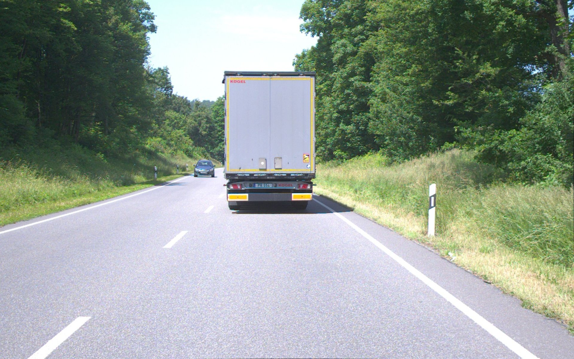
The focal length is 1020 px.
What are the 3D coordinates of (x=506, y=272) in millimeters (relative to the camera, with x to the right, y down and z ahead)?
(2834, 1232, 13082)

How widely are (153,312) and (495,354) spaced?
364 cm

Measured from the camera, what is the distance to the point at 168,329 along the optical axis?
30.3 ft

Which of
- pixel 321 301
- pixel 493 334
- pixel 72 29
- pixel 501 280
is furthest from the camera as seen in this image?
pixel 72 29

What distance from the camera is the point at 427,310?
1041cm

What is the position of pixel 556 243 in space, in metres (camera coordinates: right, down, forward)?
(4.28, 1.07, 16.13)

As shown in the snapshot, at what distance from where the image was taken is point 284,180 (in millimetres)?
31192

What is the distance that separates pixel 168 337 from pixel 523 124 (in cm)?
2307

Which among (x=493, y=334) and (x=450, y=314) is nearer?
(x=493, y=334)

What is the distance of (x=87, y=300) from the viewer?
36.4 feet

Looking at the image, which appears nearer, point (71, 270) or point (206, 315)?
point (206, 315)

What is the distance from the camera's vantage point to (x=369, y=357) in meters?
8.06

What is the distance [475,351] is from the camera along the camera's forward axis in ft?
26.7

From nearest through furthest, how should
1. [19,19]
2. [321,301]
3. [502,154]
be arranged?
[321,301] < [502,154] < [19,19]

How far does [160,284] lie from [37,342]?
157 inches

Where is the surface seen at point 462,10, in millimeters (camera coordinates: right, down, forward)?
(4907, -4545, 28385)

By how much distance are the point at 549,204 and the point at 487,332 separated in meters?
7.35

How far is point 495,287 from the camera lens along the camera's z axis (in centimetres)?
1223

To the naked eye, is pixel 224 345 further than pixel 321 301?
No

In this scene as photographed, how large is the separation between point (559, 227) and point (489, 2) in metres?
13.0

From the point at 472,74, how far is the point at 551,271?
119 feet

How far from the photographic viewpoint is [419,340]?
28.8 feet

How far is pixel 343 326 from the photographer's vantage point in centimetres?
937
